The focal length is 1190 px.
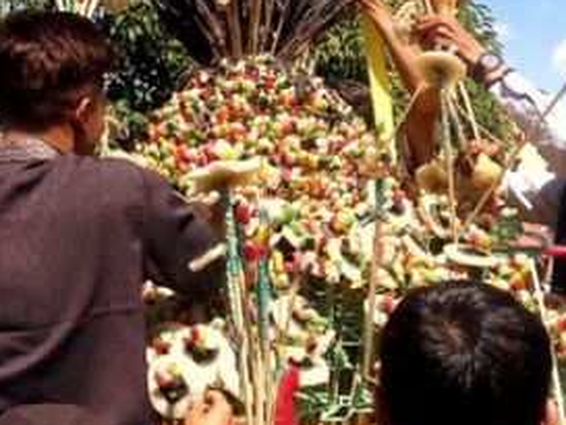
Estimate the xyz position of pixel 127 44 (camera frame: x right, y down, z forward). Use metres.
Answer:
(-1.04, -1.12, 7.91)

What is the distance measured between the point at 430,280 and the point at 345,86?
1.97 metres

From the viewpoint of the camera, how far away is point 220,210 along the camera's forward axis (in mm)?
2117

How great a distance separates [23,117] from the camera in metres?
2.09

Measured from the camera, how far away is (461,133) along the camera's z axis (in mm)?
2612

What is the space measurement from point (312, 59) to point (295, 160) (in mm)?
758

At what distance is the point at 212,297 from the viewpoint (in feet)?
7.29

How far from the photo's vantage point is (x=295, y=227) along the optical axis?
2242 millimetres

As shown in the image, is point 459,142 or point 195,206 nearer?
point 195,206

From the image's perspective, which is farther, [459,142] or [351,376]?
[459,142]

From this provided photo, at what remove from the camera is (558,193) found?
3.34 meters

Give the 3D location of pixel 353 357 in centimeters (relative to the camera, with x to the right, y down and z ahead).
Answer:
(13, 27, 226)

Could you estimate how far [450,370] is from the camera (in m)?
1.56

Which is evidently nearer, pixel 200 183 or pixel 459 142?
pixel 200 183

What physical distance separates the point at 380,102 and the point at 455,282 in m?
1.22

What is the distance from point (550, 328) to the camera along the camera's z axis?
2.32 metres

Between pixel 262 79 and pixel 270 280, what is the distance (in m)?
0.74

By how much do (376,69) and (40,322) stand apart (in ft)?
4.26

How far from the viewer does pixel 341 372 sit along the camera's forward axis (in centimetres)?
221

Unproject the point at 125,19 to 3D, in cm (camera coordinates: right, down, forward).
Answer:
(-101, -124, 761)

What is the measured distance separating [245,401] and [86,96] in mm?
611
